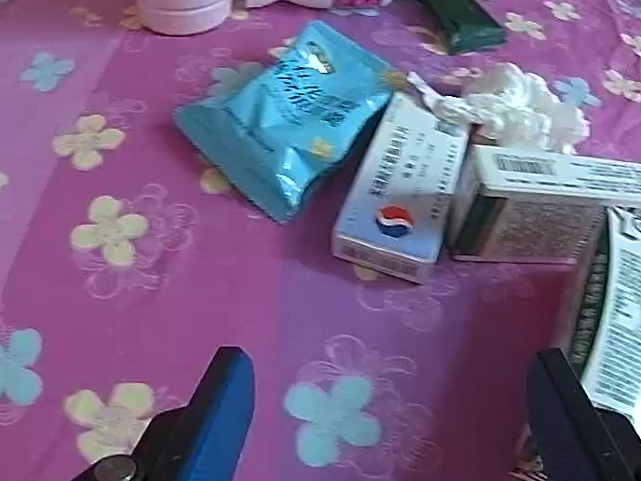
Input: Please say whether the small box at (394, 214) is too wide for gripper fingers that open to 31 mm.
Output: Yes
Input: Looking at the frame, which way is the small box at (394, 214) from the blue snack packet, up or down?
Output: Down
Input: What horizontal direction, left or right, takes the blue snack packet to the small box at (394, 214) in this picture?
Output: Right
